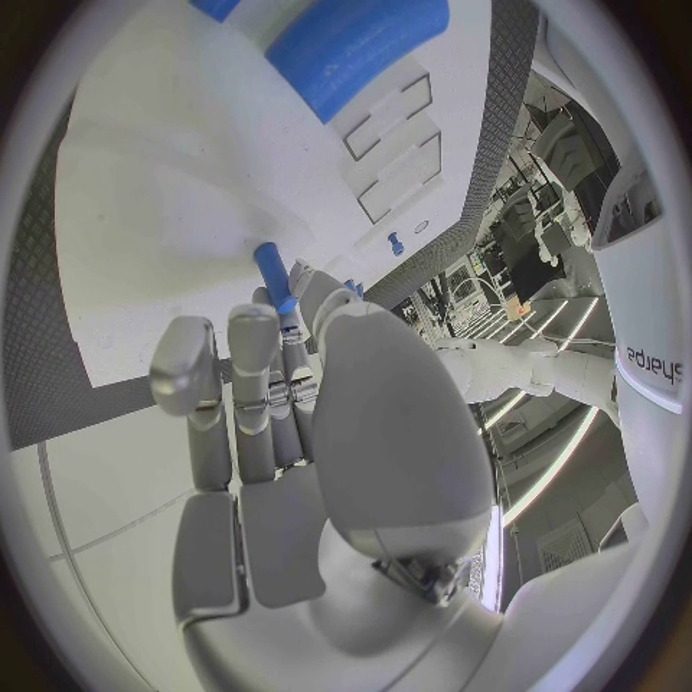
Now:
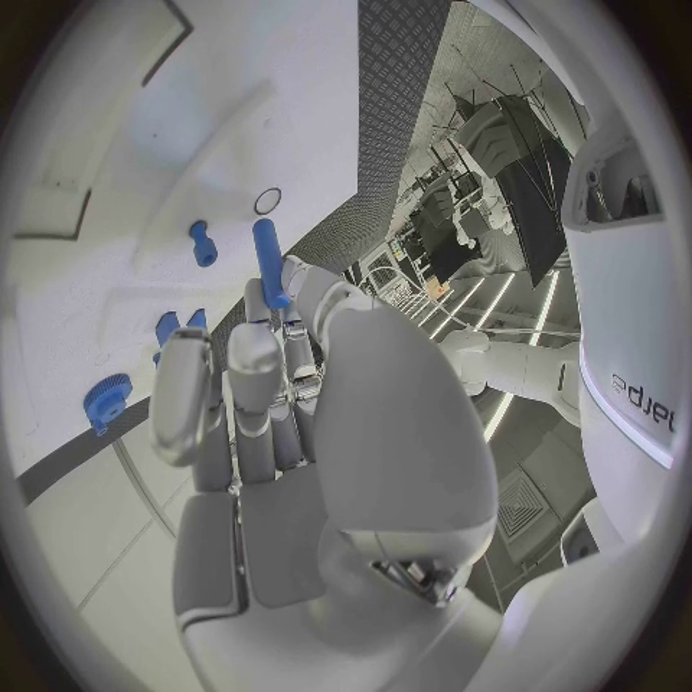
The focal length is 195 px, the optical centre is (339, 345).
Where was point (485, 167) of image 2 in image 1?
[562, 180]
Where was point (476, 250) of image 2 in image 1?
[559, 268]
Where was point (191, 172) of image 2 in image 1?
[400, 207]
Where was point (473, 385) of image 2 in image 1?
[543, 387]
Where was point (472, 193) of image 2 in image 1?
[552, 206]
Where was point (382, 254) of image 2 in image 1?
[461, 267]
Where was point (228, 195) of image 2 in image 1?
[406, 220]
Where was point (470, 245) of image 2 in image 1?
[553, 263]
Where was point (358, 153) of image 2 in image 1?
[463, 197]
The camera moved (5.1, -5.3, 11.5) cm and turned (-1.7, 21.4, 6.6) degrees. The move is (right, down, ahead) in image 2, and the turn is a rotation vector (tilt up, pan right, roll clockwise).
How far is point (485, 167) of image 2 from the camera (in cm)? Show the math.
Same point in image 1: (562, 180)
Lens distortion: too large to triangulate
Depth by eye ≈ 97.2 cm
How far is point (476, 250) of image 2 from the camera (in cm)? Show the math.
Same point in image 1: (559, 268)
Lens distortion: too large to triangulate
Depth by eye ≈ 256.6 cm
